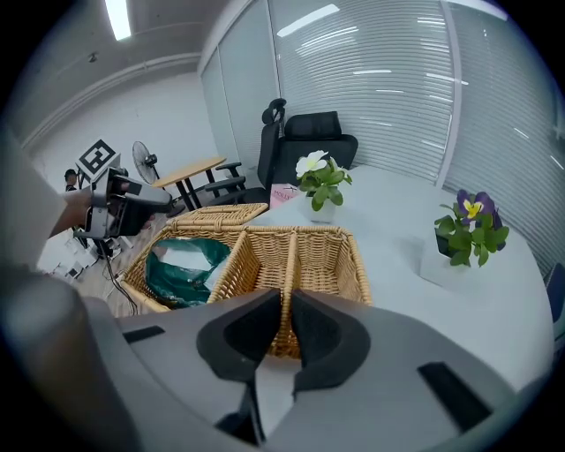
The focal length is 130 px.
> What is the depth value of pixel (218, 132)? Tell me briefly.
Depth: 1968 mm.
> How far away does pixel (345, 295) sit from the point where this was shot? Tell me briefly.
The camera is 141 mm from pixel (345, 295).
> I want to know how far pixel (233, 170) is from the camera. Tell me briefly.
About 1160 mm.
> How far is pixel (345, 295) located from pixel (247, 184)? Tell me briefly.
About 2067 mm apart.
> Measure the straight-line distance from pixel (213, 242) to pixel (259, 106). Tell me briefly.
It's about 1402 mm.
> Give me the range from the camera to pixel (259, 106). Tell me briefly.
It's about 998 mm away.
